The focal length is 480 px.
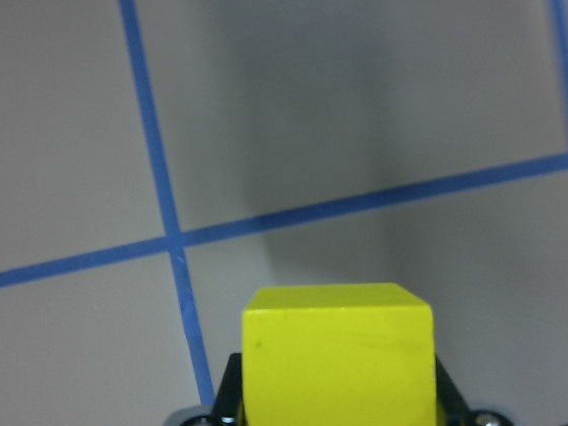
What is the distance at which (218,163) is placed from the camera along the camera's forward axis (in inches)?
11.12

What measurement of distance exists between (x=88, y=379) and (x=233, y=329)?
0.099 metres

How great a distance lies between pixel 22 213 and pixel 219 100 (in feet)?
0.462

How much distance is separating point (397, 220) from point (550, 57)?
0.393 feet

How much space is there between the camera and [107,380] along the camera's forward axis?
0.990 feet

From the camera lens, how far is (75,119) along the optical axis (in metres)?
0.289

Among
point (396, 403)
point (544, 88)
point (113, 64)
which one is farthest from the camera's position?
point (113, 64)

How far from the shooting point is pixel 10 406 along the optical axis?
1.017 ft

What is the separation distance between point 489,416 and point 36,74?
0.295 metres

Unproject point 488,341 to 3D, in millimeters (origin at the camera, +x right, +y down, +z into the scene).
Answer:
(117, 73, 271)

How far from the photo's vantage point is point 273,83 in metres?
0.274

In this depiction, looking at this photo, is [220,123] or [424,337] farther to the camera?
[220,123]

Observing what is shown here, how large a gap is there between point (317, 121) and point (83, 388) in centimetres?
21.9

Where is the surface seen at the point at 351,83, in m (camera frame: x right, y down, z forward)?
(0.038, -0.073, 0.268)

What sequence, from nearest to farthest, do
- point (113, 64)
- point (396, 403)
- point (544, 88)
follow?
point (396, 403) → point (544, 88) → point (113, 64)

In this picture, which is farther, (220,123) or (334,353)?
(220,123)

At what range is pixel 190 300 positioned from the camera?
0.944ft

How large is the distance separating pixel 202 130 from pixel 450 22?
6.00 inches

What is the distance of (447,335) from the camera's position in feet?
0.896

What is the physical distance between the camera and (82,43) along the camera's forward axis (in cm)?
28.4

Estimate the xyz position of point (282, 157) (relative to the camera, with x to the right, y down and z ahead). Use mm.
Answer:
(-1, -32, 278)

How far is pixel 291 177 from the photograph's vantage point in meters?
0.278

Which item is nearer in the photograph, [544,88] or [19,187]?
[544,88]
